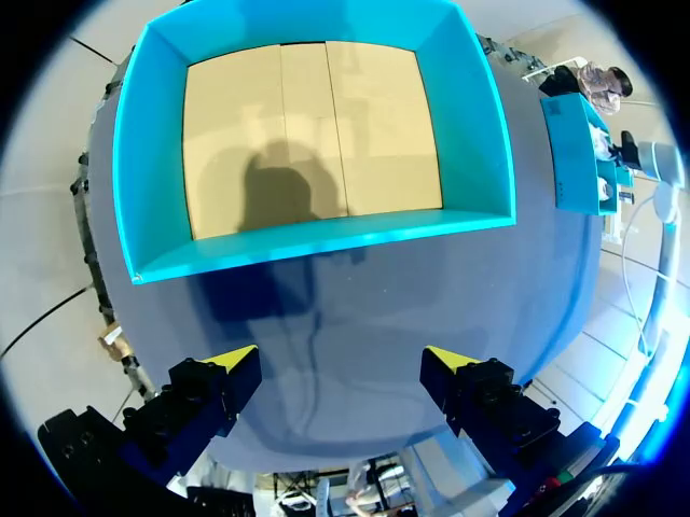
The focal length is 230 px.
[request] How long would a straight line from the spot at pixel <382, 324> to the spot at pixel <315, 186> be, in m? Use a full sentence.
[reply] The actual distance between the spot at pixel <382, 324> and the spot at pixel <315, 186> is close to 0.229 meters.
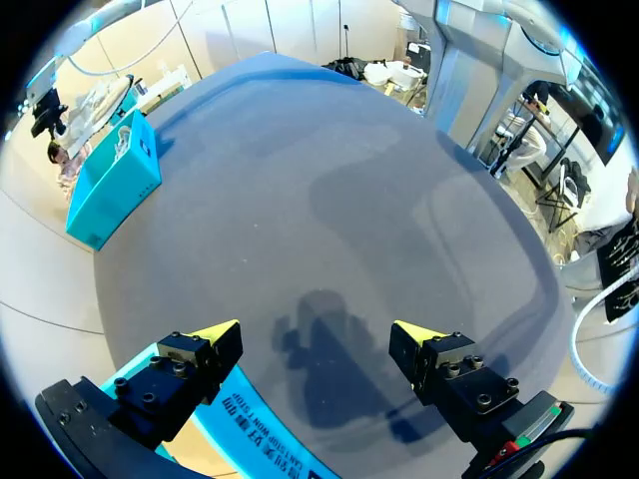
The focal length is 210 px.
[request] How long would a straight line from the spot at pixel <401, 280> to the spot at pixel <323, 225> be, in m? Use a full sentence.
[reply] The actual distance between the spot at pixel <401, 280> and the spot at pixel <323, 225> is close to 0.147 meters.
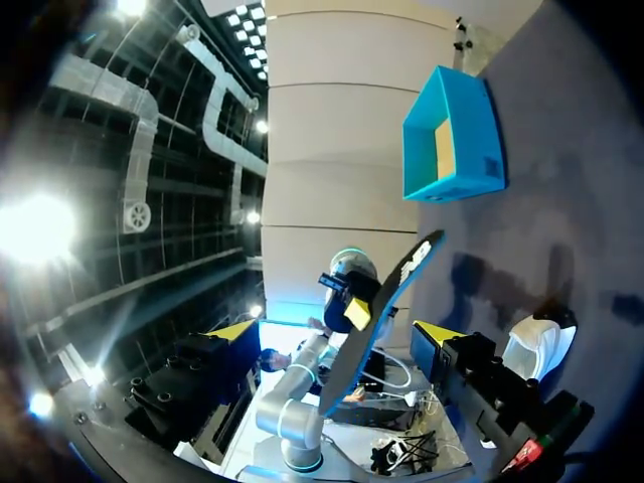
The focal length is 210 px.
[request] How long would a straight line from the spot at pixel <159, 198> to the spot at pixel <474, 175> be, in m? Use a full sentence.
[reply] The actual distance between the spot at pixel <159, 198> and the spot at pixel <474, 175> is close to 4.767 meters.
